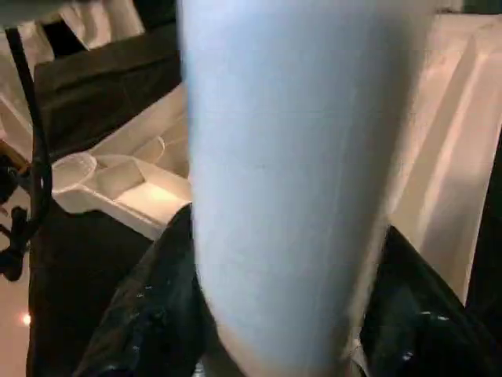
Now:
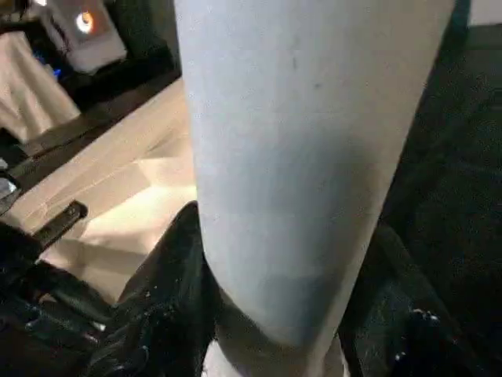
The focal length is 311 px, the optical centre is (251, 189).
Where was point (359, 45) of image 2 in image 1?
out of view
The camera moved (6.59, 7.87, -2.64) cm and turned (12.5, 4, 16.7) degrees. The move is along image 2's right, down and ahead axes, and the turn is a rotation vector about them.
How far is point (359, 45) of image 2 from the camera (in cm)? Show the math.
Same point in image 1: out of view, so can't triangulate
Estimated depth ≈ 4.2 cm
